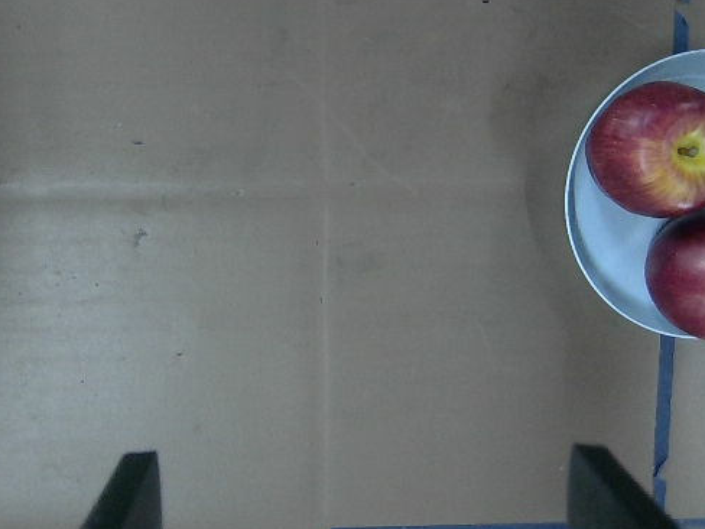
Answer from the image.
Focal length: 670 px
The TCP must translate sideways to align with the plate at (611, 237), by 7.1 inches right.
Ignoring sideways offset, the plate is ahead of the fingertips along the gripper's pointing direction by 10.9 inches.
